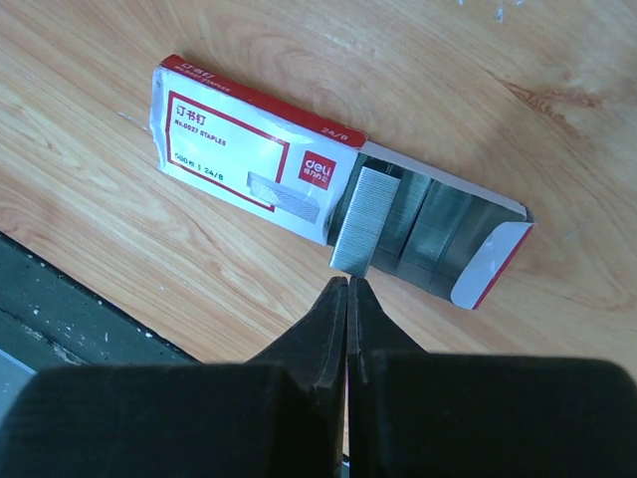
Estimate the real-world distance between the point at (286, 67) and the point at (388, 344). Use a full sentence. The segment joining the point at (286, 67) and the point at (388, 344) has a length of 3.5 inches.
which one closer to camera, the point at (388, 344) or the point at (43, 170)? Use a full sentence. Of the two, the point at (388, 344) and the point at (43, 170), the one nearest the camera is the point at (388, 344).
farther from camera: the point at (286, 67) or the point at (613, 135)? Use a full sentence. Measured from the camera, the farther of the point at (286, 67) and the point at (613, 135) is the point at (286, 67).
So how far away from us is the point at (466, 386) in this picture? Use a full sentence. By my estimate, the point at (466, 386) is 1.3 inches from the camera.
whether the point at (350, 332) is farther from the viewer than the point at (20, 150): no
